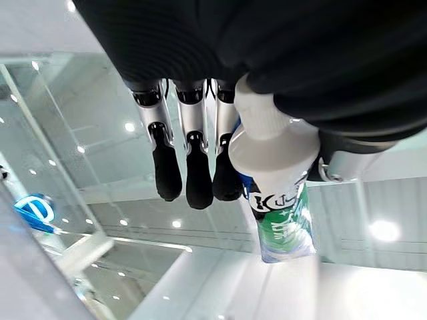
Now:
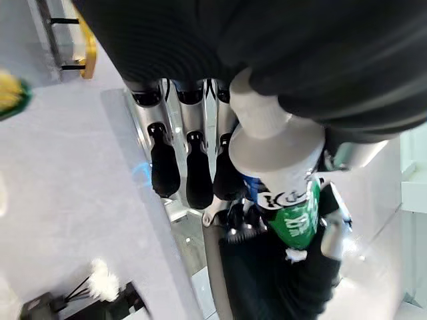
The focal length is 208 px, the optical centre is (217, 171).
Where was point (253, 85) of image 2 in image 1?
on the gripper
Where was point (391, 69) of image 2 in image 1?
on the gripper
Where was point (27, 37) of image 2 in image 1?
out of view
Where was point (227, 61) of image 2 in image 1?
on the gripper
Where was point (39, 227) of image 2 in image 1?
out of view
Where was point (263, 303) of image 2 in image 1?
out of view
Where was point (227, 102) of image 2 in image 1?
on the gripper
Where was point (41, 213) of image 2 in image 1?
out of view
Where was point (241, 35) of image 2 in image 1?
on the gripper
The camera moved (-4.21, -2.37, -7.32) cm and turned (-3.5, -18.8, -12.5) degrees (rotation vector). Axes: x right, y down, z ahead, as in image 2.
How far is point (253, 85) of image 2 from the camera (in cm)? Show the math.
Match in image 1: it moves with the camera, so can't triangulate
Depth: about 7.0 cm
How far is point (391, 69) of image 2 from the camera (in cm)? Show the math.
Match in image 1: it moves with the camera, so can't triangulate
Depth: about 4.8 cm
